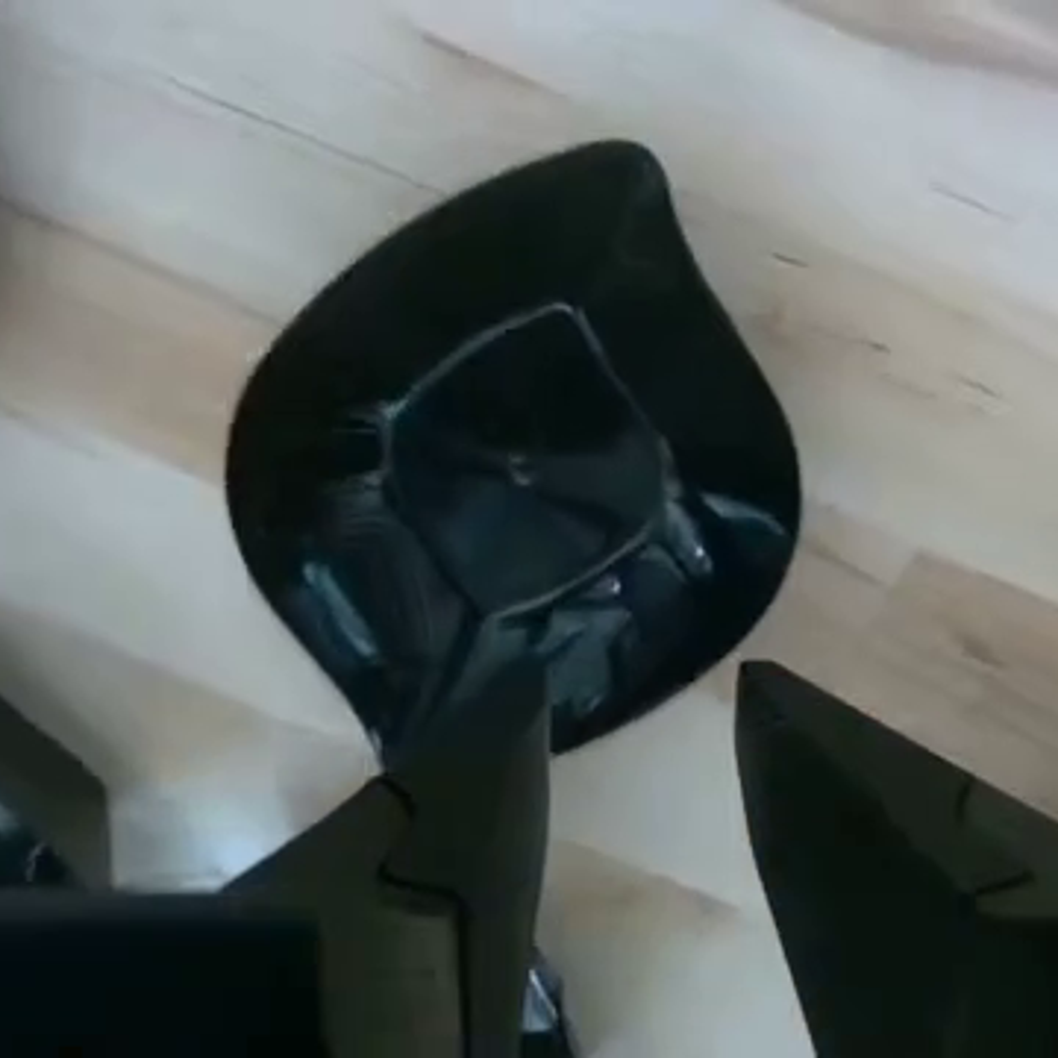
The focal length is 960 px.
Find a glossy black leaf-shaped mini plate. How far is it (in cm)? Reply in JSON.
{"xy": [515, 471], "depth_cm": 15.1}
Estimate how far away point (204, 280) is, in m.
0.175
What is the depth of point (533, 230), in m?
0.140
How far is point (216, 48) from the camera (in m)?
0.161
